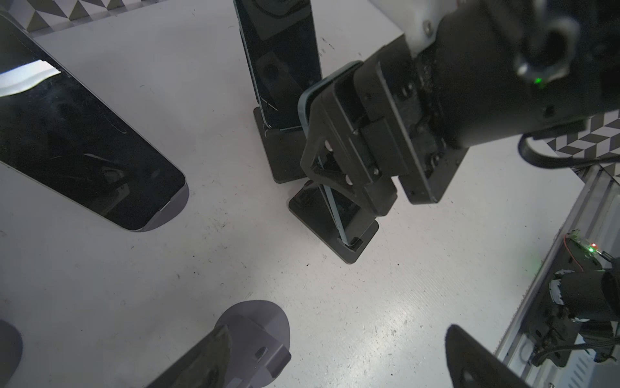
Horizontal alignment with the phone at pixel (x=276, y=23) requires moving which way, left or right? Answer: Left.
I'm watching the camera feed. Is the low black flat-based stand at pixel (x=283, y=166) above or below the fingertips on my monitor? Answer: Above.
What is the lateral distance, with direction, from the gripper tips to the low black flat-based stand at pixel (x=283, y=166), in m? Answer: Left: 0.063m.
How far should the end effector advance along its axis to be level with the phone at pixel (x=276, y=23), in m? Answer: 0.207m.
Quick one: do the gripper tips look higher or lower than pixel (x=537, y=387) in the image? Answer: Higher.
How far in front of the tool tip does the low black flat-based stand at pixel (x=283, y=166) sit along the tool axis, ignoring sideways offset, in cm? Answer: 23.2cm.
